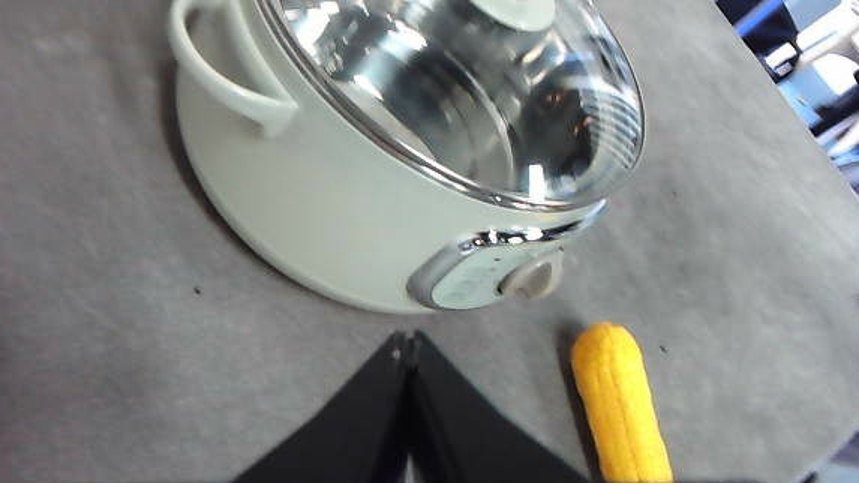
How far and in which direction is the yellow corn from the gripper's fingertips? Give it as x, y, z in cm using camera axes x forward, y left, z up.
[29.8, -12.7, -6.2]
